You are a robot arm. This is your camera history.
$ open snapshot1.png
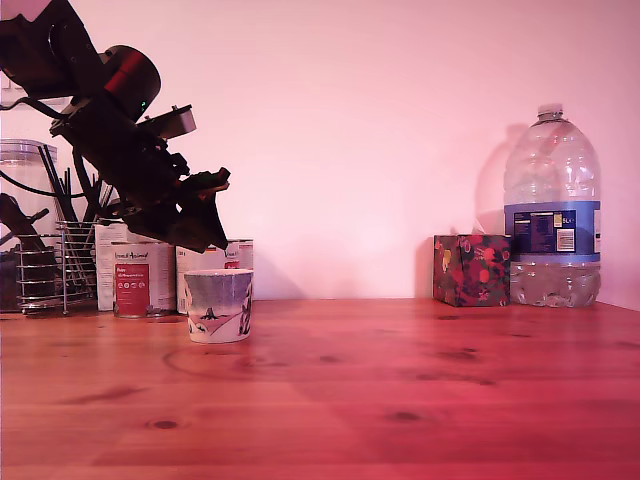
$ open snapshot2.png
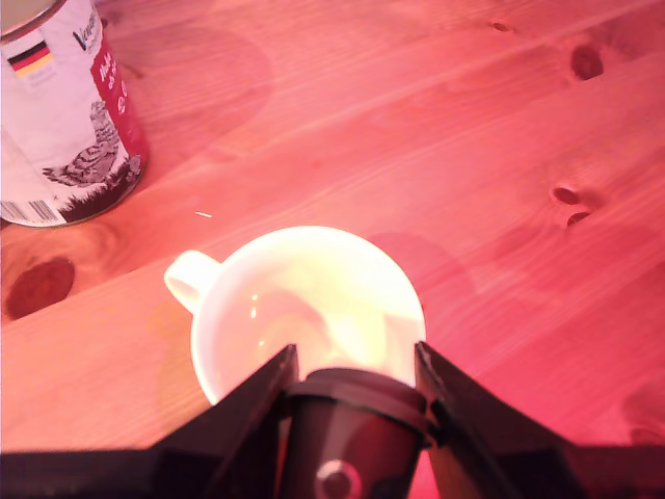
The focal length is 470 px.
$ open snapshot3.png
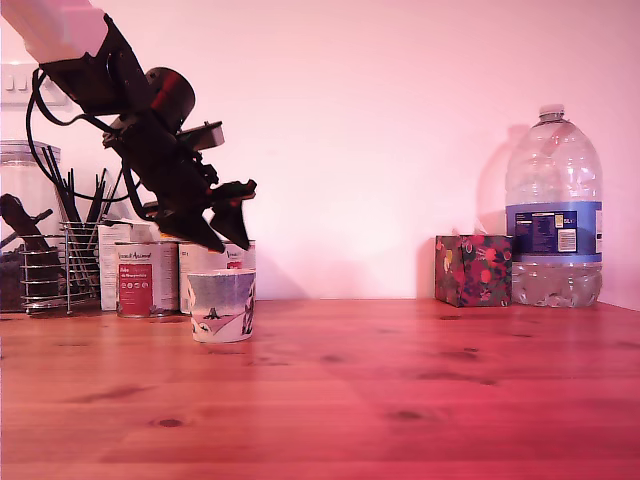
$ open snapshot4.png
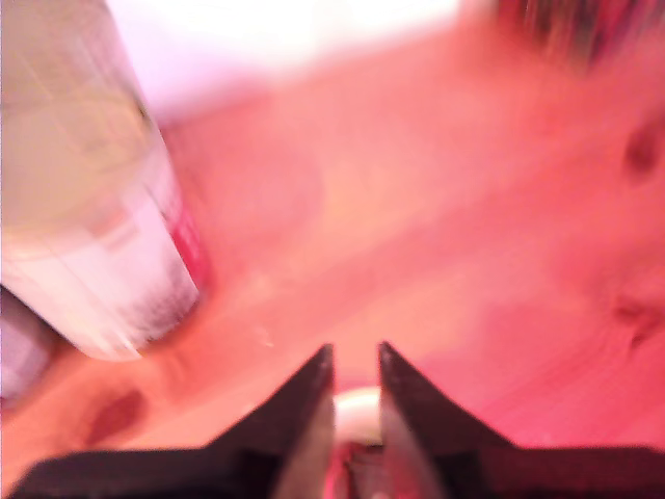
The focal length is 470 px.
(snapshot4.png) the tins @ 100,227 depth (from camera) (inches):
7.4
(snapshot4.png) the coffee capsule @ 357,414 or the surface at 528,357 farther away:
surface at 528,357
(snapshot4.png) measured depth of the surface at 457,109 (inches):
15.1
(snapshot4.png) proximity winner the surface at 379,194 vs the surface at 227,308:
surface at 227,308
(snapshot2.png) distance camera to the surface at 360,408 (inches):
3.5
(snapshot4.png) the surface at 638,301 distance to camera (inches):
11.6
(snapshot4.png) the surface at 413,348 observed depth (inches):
10.9
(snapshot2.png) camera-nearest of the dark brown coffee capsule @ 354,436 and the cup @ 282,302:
dark brown coffee capsule
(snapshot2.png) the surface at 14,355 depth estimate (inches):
8.9
